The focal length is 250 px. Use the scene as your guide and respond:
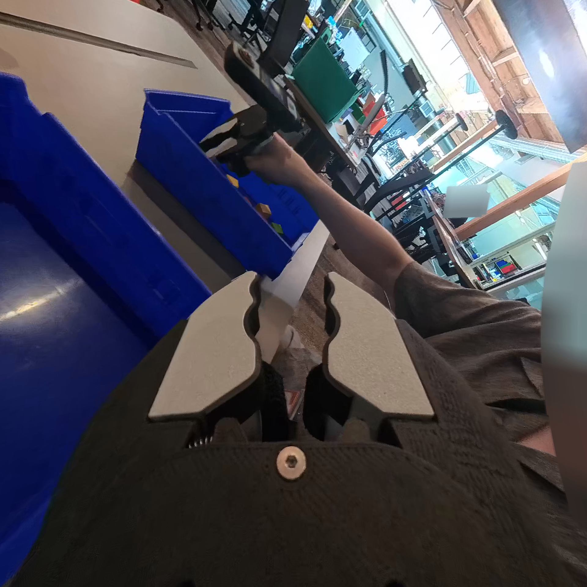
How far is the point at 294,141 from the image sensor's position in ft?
8.851

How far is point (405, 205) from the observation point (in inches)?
187.14

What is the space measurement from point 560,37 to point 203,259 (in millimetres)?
4743

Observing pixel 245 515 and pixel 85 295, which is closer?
pixel 245 515

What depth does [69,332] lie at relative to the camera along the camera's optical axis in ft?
0.745

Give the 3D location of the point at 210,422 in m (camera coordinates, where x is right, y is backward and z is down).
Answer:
(-0.021, -0.063, 0.033)

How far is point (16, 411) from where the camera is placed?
0.184 m

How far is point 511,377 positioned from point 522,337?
0.226 ft

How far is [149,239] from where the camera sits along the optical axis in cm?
22.7

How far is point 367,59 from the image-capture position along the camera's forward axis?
15.233ft

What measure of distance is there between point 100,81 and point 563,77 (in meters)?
4.757

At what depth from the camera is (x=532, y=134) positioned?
185.11 inches

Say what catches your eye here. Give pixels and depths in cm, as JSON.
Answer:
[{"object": "bench", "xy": [95, 73], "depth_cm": 41.0}]

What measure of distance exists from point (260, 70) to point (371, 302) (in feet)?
1.257

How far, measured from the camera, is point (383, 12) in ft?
15.178

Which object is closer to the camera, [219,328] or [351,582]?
[351,582]

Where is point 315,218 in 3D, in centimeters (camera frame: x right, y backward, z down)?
(4.9, -54.0, -16.4)

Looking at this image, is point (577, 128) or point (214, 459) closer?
point (214, 459)
